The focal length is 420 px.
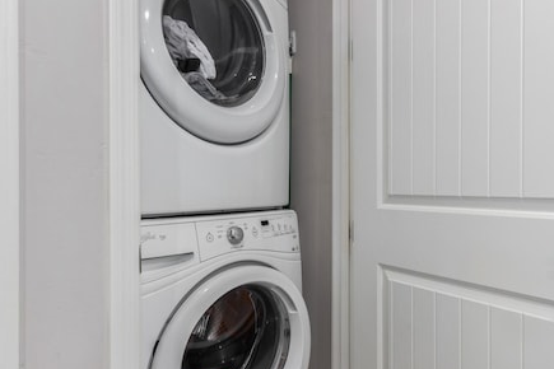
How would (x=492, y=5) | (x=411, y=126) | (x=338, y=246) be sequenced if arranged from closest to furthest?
(x=492, y=5) < (x=411, y=126) < (x=338, y=246)

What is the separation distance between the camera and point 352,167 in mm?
1326

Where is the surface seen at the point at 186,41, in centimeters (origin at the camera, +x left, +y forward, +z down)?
(24, 110, -37)

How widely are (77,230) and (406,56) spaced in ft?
2.99

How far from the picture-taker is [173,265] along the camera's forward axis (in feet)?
3.16

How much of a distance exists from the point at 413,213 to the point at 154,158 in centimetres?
68

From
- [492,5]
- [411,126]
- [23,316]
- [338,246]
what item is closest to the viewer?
[23,316]

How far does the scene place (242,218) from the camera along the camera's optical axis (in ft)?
3.73

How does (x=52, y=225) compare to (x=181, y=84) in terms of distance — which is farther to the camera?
(x=181, y=84)

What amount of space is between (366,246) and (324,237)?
24cm

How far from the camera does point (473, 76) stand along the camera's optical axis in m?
0.98

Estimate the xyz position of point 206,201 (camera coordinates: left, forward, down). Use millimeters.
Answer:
(178, 1075, 44)

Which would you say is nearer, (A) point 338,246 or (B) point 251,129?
(B) point 251,129

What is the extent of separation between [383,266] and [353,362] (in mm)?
342

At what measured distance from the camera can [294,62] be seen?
5.21ft

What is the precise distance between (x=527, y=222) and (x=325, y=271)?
737 mm

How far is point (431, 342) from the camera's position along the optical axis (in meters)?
1.09

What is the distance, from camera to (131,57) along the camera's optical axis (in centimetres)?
80

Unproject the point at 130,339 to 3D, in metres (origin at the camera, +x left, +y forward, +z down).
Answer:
(0.28, 0.80, 0.29)

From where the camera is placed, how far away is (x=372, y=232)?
125 centimetres

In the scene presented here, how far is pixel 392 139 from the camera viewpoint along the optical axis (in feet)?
3.88

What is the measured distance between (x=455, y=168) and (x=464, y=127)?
0.10 meters

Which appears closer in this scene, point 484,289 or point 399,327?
point 484,289
